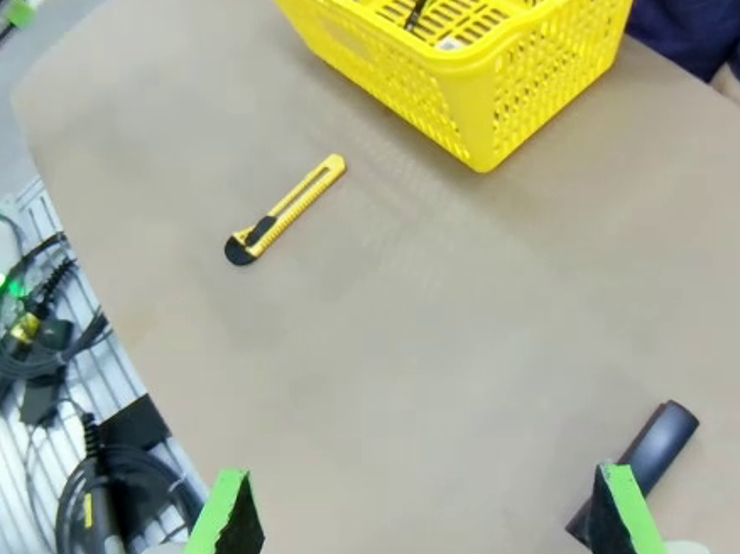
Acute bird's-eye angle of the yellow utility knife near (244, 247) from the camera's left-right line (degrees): 38°
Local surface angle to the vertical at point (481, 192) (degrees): 90°
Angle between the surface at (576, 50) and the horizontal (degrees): 81°
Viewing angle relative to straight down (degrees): 29°
